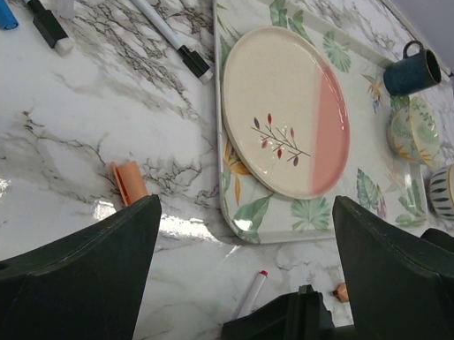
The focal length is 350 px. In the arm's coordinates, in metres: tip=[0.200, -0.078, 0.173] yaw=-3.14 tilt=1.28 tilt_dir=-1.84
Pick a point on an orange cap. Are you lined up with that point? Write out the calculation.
Orange cap: pixel (132, 186)
Going straight down, the gripper lands at: (111, 232)
Error right in the image ≈ 0.005 m
Error up in the image ≈ 0.034 m
Image right, in the arm's axes = (cos(yaw), sin(yaw)) = (cos(-3.14), sin(-3.14)) = (-1.000, -0.002)
Image up, in the arm's axes = (-sin(yaw), cos(yaw)) = (0.002, -1.000)
Move = error right * image right + error up * image up = 0.005 * (-1.000, -0.002) + 0.034 * (0.002, -1.000) = (-0.005, -0.034) m
Goal = tip + move = (0.200, -0.078) + (-0.005, -0.034) = (0.195, -0.112) m
Length of the move = sqrt((-0.005)^2 + (-0.034)^2) = 0.034 m
Lined up (within 0.02 m)? 0.034 >= 0.02, so no
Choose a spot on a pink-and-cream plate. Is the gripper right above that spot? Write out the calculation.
Pink-and-cream plate: pixel (285, 109)
Going straight down, the gripper lands at: (111, 232)
Error right in the image ≈ 0.176 m
Error up in the image ≈ 0.153 m
Image right, in the arm's axes = (cos(yaw), sin(yaw)) = (cos(-3.14), sin(-3.14)) = (-1.000, -0.002)
Image up, in the arm's axes = (-sin(yaw), cos(yaw)) = (0.002, -1.000)
Move = error right * image right + error up * image up = 0.176 * (-1.000, -0.002) + 0.153 * (0.002, -1.000) = (-0.176, -0.153) m
Goal = tip + move = (0.200, -0.078) + (-0.176, -0.153) = (0.024, -0.231) m
Length of the move = sqrt((-0.176)^2 + (-0.153)^2) = 0.233 m
Lined up (within 0.02 m)? 0.233 >= 0.02, so no
